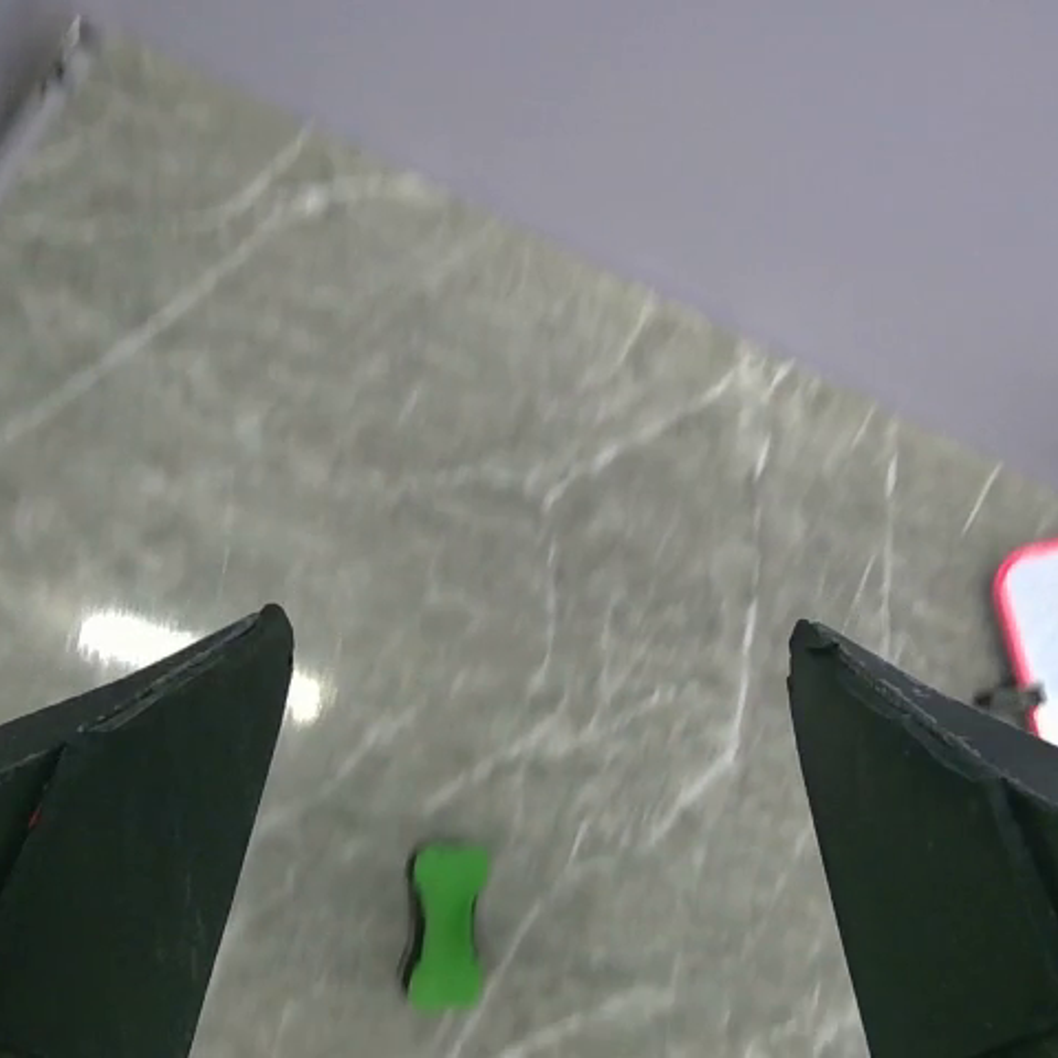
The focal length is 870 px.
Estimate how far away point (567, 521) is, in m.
0.501
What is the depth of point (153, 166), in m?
0.467
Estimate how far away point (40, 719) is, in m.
0.096
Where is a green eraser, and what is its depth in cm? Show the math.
Pixel: (439, 975)
Endpoints: (441, 1008), (448, 846)
Span in pixels = √((448 − 441)² + (1008 − 846)²) = 162 px
Physical span ≈ 7.4 cm
Distance = focal length × physical span / span in pixels = 870 × 7.4 / 162 = 39.7 cm
